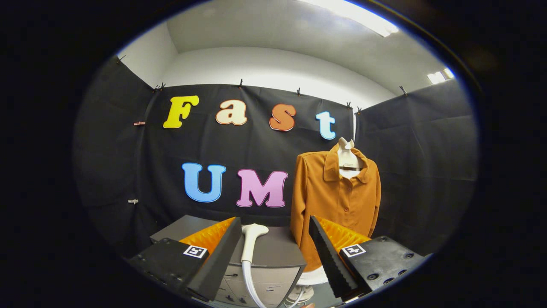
The depth of the grey cabinet located at <273, 252> is 0.407 m.
Straight-line distance, the orange button-up shirt located at <337, 201> to the white mannequin form located at <347, 159>: 0.200 m.
Measured from the camera, the white mannequin form located at <347, 159> is 0.529 m away.
Measured from the camera, the closer of pixel <349, 78> and the orange button-up shirt located at <337, 201> is the orange button-up shirt located at <337, 201>.
The distance separating pixel <326, 143> and the grey cabinet located at <273, 252> is roughly 1.032 m.
Pixel <326, 143> appears at a camera distance of 1.154 m.
From the camera's viewpoint, the farther of pixel <286, 211> and pixel <310, 259> is pixel <286, 211>.
